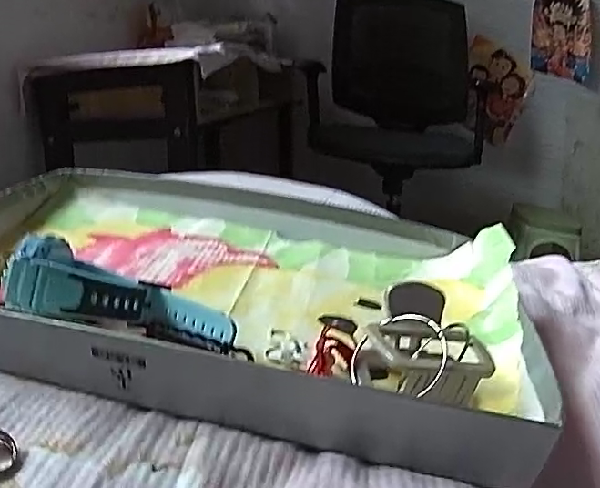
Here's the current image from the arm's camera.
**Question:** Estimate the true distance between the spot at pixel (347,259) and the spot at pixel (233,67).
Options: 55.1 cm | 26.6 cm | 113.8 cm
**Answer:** 113.8 cm

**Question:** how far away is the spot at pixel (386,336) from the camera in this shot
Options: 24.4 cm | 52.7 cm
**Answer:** 24.4 cm

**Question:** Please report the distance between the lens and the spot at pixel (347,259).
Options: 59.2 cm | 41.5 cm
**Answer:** 41.5 cm

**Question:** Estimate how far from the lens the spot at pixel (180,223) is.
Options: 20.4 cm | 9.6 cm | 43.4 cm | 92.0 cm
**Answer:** 43.4 cm

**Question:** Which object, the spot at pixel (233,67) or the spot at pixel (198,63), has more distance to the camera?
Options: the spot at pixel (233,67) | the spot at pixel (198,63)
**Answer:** the spot at pixel (233,67)

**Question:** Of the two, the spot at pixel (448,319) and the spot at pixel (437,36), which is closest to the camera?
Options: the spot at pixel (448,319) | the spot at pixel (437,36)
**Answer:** the spot at pixel (448,319)

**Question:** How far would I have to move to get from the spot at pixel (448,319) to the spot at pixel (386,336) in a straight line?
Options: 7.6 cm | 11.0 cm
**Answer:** 11.0 cm

